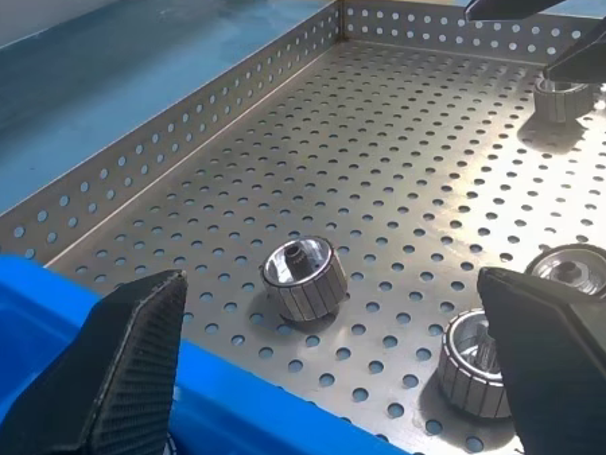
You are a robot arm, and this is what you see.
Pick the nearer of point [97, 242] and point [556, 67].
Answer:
point [556, 67]
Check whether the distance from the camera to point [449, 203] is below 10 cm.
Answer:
No
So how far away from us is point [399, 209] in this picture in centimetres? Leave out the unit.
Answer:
30.3
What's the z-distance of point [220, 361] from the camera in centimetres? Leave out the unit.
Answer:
15.2
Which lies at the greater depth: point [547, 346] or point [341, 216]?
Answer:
point [341, 216]
